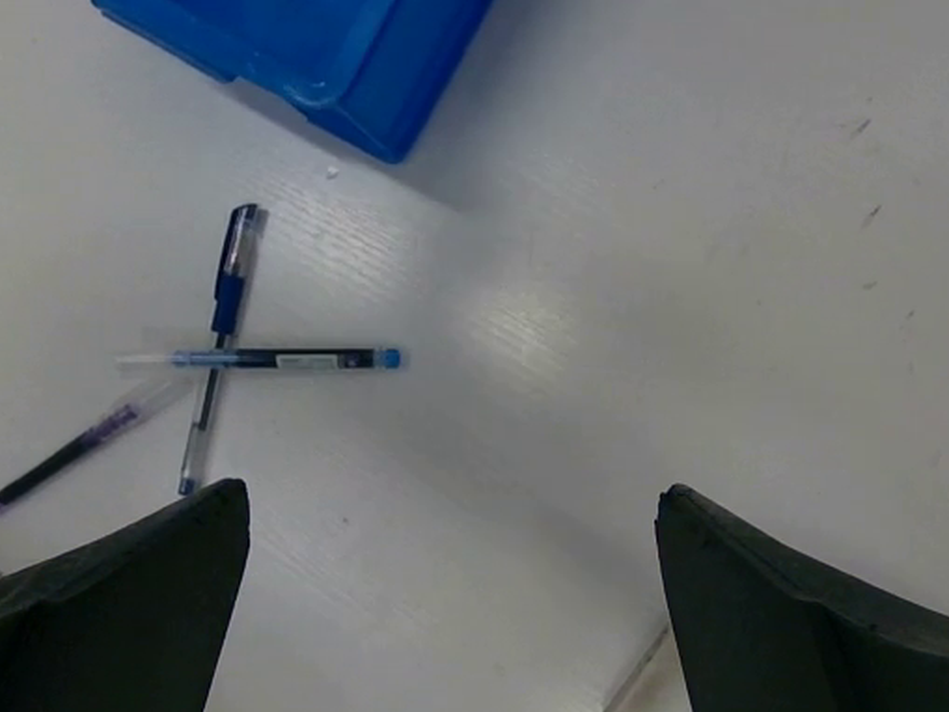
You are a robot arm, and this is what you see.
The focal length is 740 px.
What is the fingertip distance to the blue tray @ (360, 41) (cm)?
Distance is 19.1cm.
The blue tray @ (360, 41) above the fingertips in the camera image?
Yes.
